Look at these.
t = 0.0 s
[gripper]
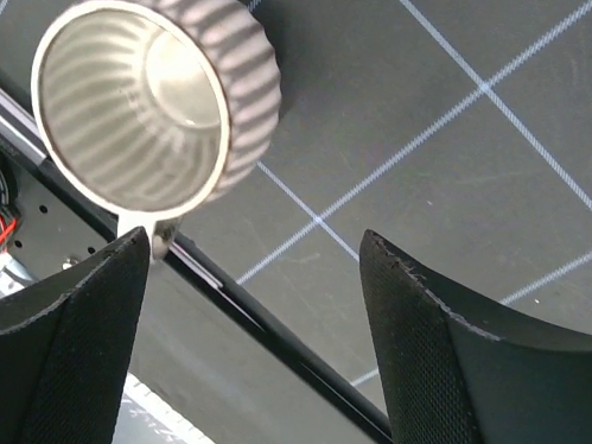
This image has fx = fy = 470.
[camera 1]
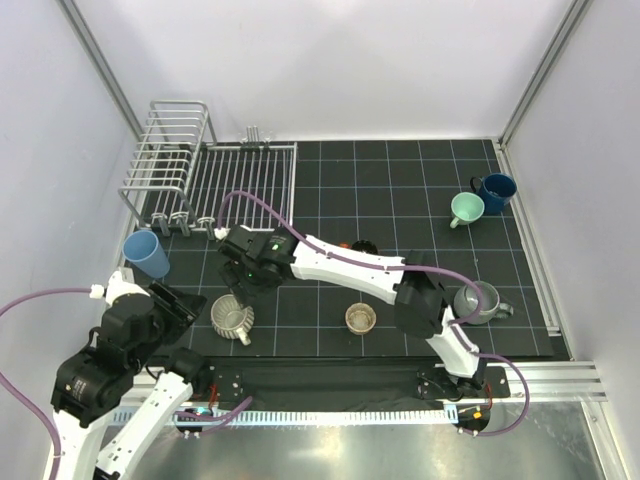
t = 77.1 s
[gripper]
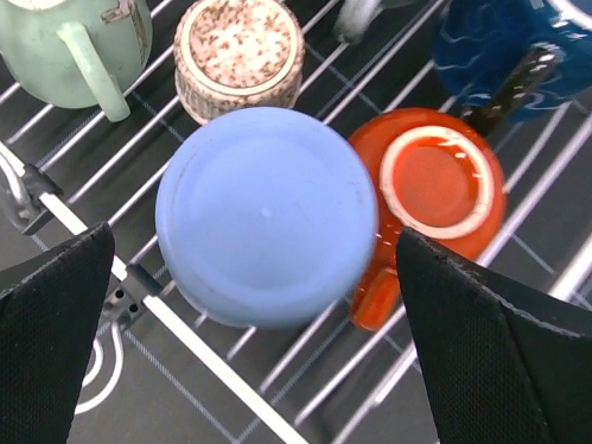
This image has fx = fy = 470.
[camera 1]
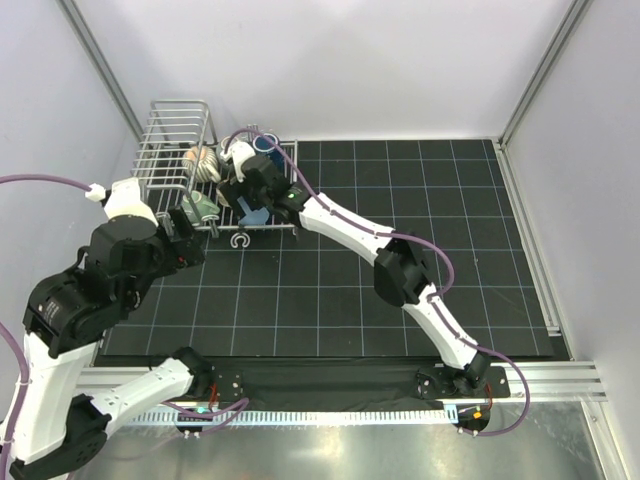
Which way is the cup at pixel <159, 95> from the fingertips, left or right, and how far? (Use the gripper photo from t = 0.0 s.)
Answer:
Left: 5.2 centimetres
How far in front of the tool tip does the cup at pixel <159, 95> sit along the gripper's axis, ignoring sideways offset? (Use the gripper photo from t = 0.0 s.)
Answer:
About 11.3 centimetres
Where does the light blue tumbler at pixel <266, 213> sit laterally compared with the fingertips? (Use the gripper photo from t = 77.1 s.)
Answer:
Right: 0.4 centimetres
